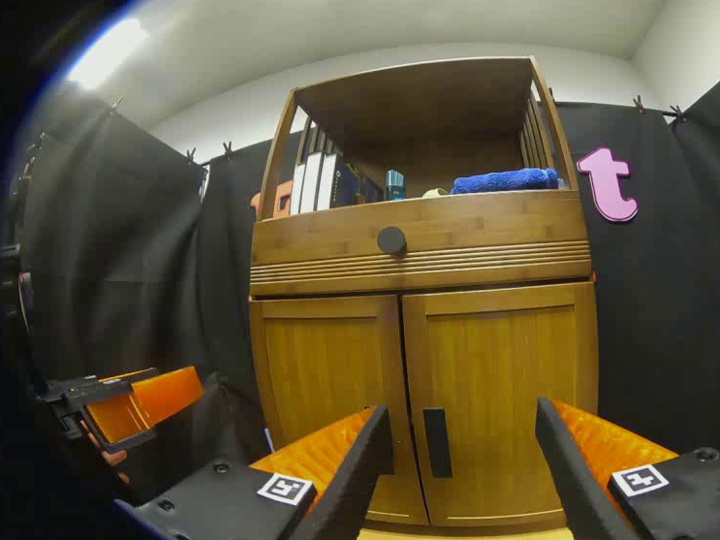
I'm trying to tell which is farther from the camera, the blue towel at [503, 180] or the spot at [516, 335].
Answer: the blue towel at [503, 180]
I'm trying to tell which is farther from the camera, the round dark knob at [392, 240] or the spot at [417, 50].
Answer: the spot at [417, 50]
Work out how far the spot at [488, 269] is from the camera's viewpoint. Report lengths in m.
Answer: 0.409 m
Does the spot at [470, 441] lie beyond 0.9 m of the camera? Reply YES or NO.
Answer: NO
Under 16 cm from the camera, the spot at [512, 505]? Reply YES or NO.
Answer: NO
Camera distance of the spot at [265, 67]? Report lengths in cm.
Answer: 171.7 cm
